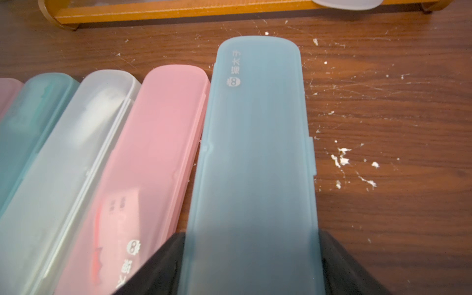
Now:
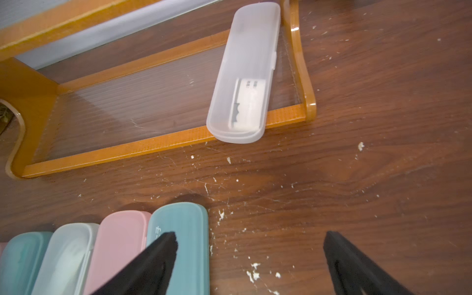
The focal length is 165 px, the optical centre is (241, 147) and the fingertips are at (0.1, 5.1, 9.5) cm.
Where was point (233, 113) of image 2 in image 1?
out of view
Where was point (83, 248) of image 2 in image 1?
[122, 95]
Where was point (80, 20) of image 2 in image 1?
out of view
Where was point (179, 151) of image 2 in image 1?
[250, 26]
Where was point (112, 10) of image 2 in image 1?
out of view
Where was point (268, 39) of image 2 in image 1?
out of view
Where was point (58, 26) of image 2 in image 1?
out of view
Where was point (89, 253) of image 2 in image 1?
[129, 101]
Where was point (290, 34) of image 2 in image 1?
out of view
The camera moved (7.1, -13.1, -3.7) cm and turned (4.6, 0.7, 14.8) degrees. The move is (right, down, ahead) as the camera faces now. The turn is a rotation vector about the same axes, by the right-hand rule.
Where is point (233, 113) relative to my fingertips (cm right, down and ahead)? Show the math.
In image 1: out of view, so can't triangulate
Depth ≈ 21.2 cm
Right of the camera ≈ -1.0 cm
Down from the camera ≈ -4.1 cm
Offset = (right, down, depth) − fingertips = (-1.0, -4.1, 21.2) − (0.1, 5.1, 9.5) = (-1.1, -9.2, 11.7) cm
Would closing now pinch that exact spot? no
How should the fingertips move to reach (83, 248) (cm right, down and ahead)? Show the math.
In image 1: (122, 95)
Lens distortion: small, but non-square pixels can throw off triangulation
Depth ≈ 22.2 cm
Right of the camera ≈ -21.4 cm
Down from the camera ≈ 12.7 cm
Offset = (right, down, depth) − fingertips = (-21.4, 12.7, 22.2) − (0.1, 5.1, 9.5) = (-21.5, 7.6, 12.7) cm
Would closing now pinch that exact spot? no
